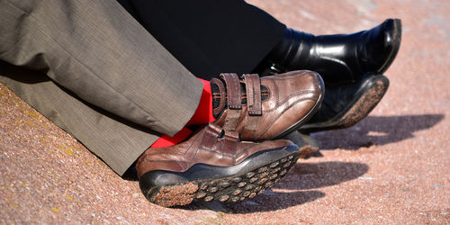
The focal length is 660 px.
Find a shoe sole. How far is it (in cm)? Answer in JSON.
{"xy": [220, 179], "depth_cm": 102.4}
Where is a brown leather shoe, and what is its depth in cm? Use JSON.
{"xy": [213, 168], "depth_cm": 103.3}
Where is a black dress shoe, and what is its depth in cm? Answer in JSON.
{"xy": [337, 53], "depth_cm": 138.9}
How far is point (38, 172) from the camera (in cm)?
95.4
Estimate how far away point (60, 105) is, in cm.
103.7
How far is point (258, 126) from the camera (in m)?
1.099
